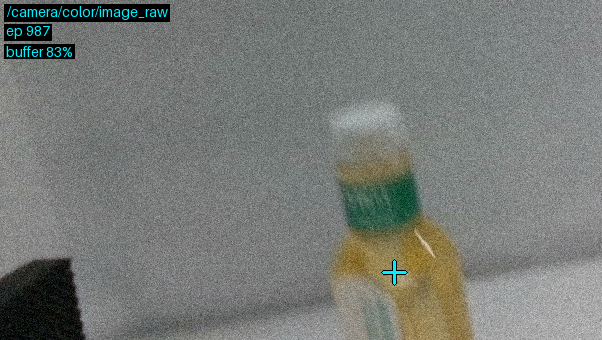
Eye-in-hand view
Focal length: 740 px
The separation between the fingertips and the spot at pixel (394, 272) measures 249 mm.
